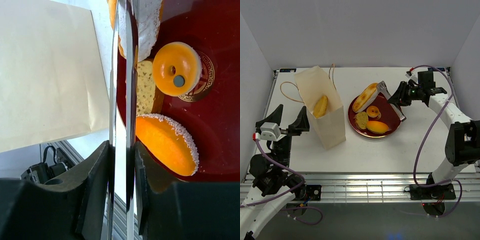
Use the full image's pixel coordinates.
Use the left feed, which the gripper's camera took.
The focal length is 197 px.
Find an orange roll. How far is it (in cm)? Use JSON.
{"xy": [166, 142], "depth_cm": 26.1}
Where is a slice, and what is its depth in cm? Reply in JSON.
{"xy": [145, 92], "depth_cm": 31.1}
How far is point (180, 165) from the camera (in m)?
0.252
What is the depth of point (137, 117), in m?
0.311
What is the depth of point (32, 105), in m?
0.320
